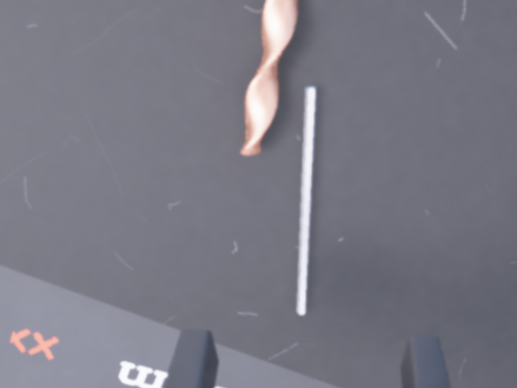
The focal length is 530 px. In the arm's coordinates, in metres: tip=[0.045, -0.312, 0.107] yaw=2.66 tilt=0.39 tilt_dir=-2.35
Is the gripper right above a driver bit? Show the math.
Driver bit: at (306, 196)
Spot straight below the gripper: (297, 261)
Gap right in the image ~ 0.003 m
Gap up in the image ~ 0.025 m
Image right, in the arm's axes = (cos(yaw), sin(yaw)) = (cos(2.66), sin(2.66)) = (-0.886, 0.463)
Image up, in the arm's axes = (-sin(yaw), cos(yaw)) = (-0.463, -0.886)
Move = gap right * image right + gap up * image up = 0.003 * (-0.886, 0.463) + 0.025 * (-0.463, -0.886) = (-0.014, -0.021) m
New position = tip + move = (0.045, -0.312) + (-0.014, -0.021) = (0.031, -0.333) m
Length of the move = sqrt((-0.014)**2 + (-0.021)**2) = 0.025 m
Lined up (within 0.02 m)? 0.025 >= 0.02, so no
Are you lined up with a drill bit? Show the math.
Drill bit: at (273, 43)
Spot straight below the gripper: (297, 261)
Gap right in the image ~ -0.007 m
Gap up in the image ~ 0.071 m
Image right, in the arm's axes = (cos(yaw), sin(yaw)) = (cos(2.66), sin(2.66)) = (-0.886, 0.463)
Image up, in the arm's axes = (-sin(yaw), cos(yaw)) = (-0.463, -0.886)
Move = gap right * image right + gap up * image up = -0.007 * (-0.886, 0.463) + 0.071 * (-0.463, -0.886) = (-0.027, -0.066) m
New position = tip + move = (0.045, -0.312) + (-0.027, -0.066) = (0.018, -0.378) m
Length of the move = sqrt((-0.027)**2 + (-0.066)**2) = 0.071 m
Lined up (within 0.02 m)? 0.071 >= 0.02, so no
